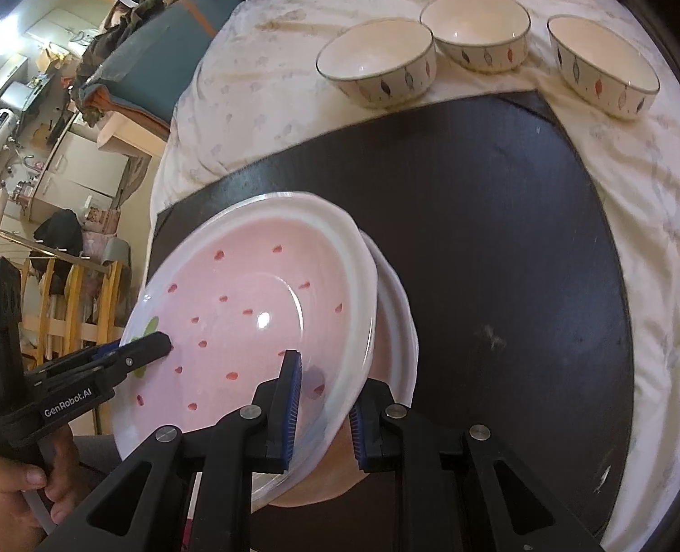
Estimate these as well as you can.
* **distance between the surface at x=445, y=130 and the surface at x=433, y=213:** 7.5 centimeters
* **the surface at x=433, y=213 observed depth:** 17.3 centimeters
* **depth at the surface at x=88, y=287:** 130.2 centimeters
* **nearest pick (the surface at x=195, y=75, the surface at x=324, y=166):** The surface at x=324, y=166
